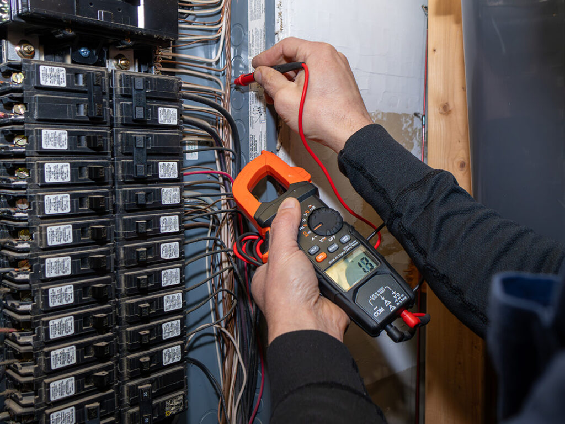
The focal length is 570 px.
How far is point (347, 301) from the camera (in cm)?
43.1
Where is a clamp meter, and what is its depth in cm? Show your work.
Pixel: (331, 249)
Edge pixels: (248, 164), (412, 332)
Size in the image = sqrt((412 - 248)**2 + (332 - 164)**2) = 235 px
Physical size ~ 18.7 cm
Distance = focal length * physical size / size in the image = 570 * 18.7 / 235 = 45.4 cm
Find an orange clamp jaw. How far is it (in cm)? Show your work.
Pixel: (256, 175)
Edge pixels: (240, 209), (297, 166)
Size in the image = sqrt((297 - 240)**2 + (209 - 166)**2) = 71 px
Physical size ~ 6.1 cm
Distance = focal length * physical size / size in the image = 570 * 6.1 / 71 = 49.0 cm
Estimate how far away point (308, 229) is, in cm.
46.0
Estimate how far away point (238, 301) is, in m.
0.559
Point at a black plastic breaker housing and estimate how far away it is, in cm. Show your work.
Pixel: (61, 355)
Edge pixels: (8, 359), (116, 347)
Size in the image = sqrt((116 - 8)**2 + (359 - 347)**2) = 109 px
Physical size ~ 8.2 cm
Distance = focal length * physical size / size in the image = 570 * 8.2 / 109 = 42.9 cm
